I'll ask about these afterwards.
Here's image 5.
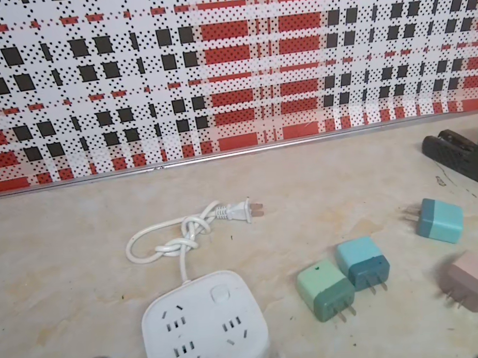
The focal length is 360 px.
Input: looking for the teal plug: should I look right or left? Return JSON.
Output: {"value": "right"}
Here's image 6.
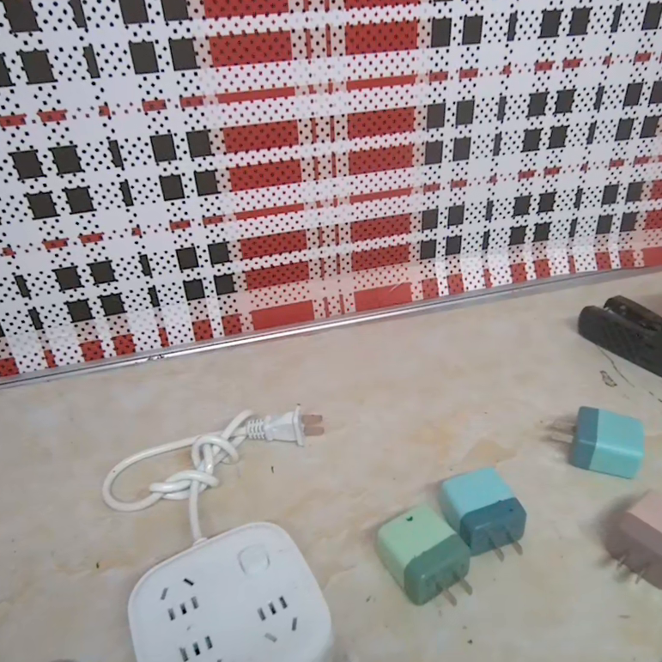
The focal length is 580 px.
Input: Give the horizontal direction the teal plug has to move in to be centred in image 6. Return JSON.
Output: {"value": "left"}
